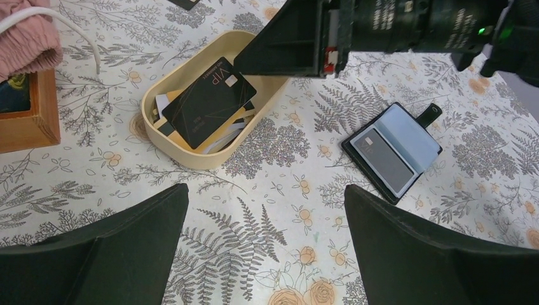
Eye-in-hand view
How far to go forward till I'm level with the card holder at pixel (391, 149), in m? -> The card holder at pixel (391, 149): 0.169 meters.
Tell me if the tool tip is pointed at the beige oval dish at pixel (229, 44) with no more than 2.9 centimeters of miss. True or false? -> false
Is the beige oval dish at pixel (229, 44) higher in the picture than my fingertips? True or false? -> True.
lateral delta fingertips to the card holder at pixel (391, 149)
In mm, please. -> Roughly 170 millimeters right for the card holder at pixel (391, 149).
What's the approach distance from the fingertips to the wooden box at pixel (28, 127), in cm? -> Approx. 8.2 centimeters.
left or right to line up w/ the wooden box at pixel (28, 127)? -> Hmm, left.
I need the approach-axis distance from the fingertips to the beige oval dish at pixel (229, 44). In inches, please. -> Roughly 10.1 inches ahead of the tips.
